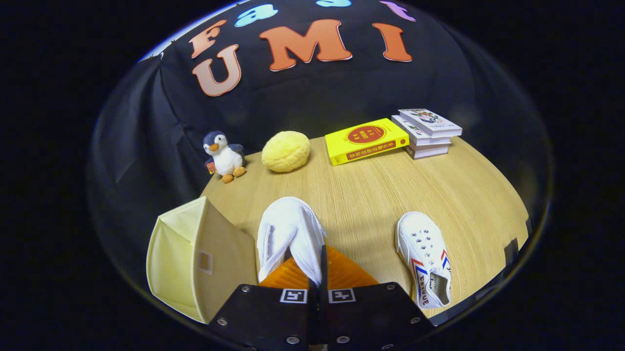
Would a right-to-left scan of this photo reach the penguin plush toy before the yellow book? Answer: no
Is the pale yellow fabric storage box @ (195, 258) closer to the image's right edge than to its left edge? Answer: no
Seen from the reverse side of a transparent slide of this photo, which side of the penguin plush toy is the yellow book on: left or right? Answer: left
